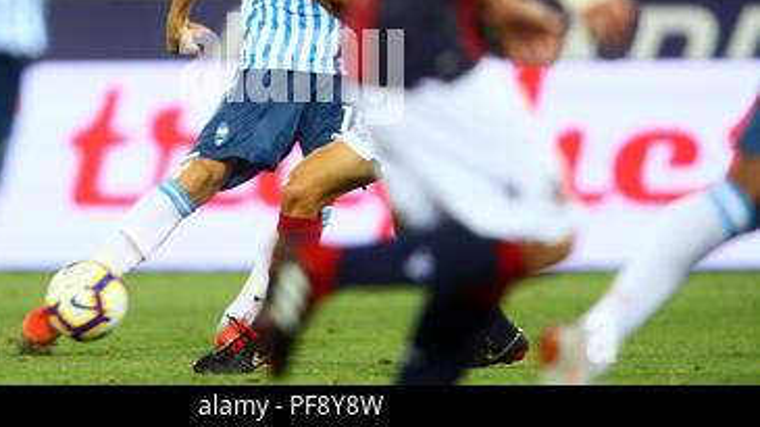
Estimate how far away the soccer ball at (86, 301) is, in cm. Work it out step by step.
Endpoints: (44, 301), (128, 301)
Physical span ~ 27.4 cm
Apparent span = 128 - 44 = 84 px
Focal length ~ 4110 px
Distance from the camera = focal length * physical span / apparent span = 4110 * 27.4 / 84 = 1340.6 cm
